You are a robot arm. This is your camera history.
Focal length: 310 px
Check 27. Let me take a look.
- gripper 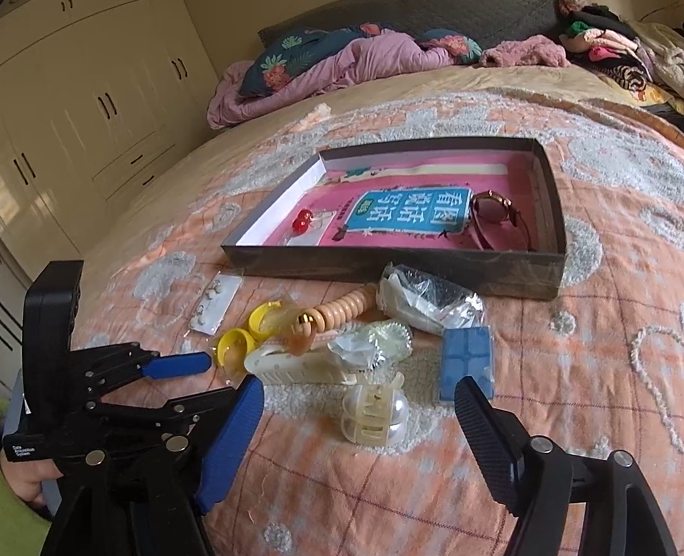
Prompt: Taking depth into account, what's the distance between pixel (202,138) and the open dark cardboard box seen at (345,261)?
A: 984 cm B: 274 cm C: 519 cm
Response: B

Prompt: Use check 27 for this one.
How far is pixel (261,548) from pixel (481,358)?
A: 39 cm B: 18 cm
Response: B

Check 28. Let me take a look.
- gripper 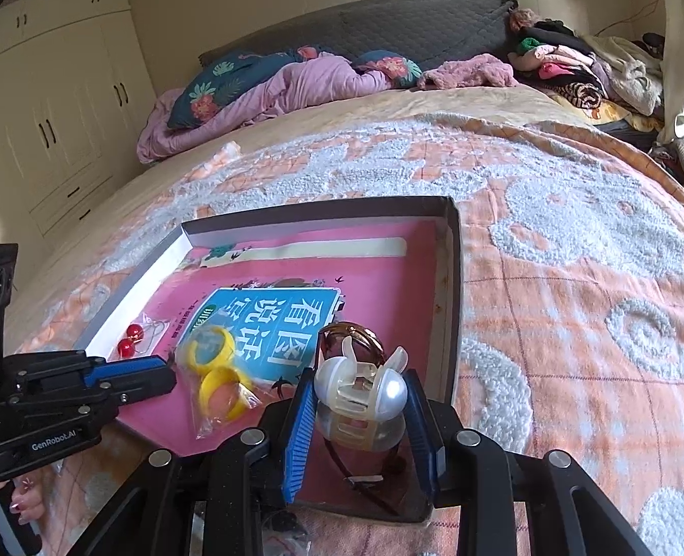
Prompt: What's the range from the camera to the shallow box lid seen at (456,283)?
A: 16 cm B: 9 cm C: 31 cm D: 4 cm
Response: A

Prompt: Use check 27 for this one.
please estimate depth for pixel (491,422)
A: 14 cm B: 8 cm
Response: B

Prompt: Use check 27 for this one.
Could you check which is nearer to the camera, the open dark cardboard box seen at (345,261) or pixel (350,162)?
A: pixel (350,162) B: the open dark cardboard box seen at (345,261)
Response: B

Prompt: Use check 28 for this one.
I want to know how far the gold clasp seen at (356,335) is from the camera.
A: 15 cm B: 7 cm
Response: A

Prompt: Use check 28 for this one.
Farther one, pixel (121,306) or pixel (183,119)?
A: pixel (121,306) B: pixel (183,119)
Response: B

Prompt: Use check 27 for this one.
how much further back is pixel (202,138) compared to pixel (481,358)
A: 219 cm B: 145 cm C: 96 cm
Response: A

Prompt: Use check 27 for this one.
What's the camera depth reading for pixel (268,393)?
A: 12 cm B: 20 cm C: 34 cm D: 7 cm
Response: B

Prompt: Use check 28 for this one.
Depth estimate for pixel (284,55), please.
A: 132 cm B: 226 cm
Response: A

